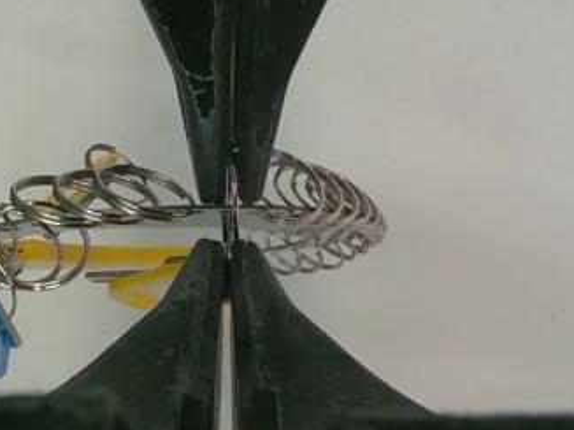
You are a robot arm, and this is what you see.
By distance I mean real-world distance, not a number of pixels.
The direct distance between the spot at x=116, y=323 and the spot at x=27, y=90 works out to 13.8 cm.
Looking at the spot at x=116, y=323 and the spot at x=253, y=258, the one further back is the spot at x=116, y=323.
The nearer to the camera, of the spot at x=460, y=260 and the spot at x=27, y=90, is the spot at x=27, y=90.
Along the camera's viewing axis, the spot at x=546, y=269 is 64.2 cm out.
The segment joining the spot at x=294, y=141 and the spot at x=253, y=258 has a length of 38.6 cm.
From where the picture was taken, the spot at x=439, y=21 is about 62.6 cm away.
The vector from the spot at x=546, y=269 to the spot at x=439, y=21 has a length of 22.3 cm.
